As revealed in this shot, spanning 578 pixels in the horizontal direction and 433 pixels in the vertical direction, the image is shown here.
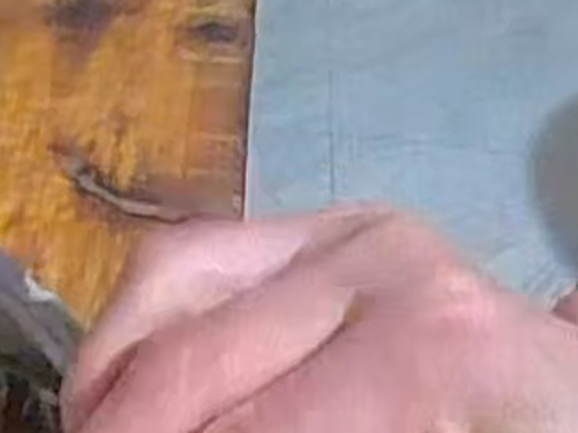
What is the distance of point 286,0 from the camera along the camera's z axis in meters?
2.012

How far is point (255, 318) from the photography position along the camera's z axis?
0.752 feet

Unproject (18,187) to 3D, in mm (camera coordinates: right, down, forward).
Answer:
(-109, -11, 456)

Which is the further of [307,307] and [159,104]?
[159,104]

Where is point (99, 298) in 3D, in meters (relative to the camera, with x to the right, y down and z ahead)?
(-0.070, 0.030, 0.421)

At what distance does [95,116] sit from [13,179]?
5.4 cm

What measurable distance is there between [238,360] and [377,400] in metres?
0.029

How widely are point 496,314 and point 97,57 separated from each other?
345 mm

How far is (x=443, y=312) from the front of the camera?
213mm

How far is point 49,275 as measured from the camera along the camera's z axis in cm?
42.9

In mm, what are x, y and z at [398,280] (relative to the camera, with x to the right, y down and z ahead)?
(20, 12, 221)

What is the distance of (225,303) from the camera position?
9.16 inches

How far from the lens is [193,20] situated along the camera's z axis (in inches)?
21.95

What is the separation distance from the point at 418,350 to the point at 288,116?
5.329 ft

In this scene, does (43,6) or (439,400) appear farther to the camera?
(43,6)

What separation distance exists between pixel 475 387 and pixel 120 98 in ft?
1.054

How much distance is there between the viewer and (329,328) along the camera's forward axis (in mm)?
222

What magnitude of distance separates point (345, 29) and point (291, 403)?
180.3 cm

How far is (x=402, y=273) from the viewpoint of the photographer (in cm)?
22.3

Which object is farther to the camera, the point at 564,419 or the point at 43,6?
the point at 43,6

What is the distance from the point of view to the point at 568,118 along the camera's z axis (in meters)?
1.877
